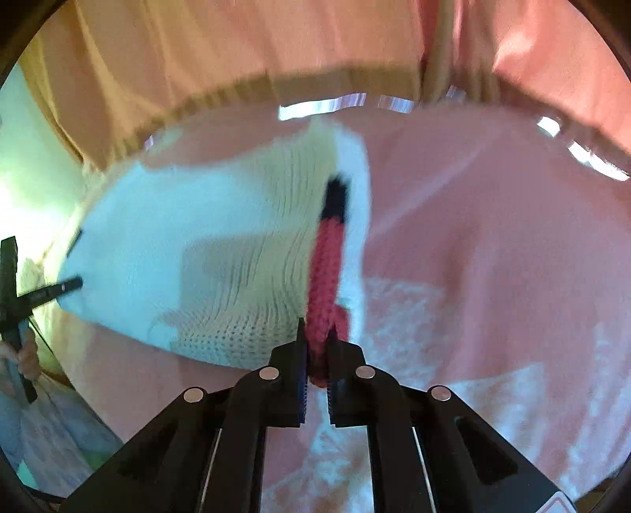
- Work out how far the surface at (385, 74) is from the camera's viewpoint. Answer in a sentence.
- The distance from the camera to the surface at (385, 74) is 316 mm.
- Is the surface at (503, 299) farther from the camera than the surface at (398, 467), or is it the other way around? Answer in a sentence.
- Comparing how far the surface at (503, 299) and the surface at (398, 467) are from the camera, the farther is the surface at (503, 299).
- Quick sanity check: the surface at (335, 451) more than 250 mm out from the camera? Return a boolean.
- False
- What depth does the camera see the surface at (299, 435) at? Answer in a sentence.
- The surface at (299, 435) has a depth from the camera of 161 mm.
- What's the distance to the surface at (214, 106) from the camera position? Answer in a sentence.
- Relative to the camera, the surface at (214, 106) sits at a depth of 465 mm.
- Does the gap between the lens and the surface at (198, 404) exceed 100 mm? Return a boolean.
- False
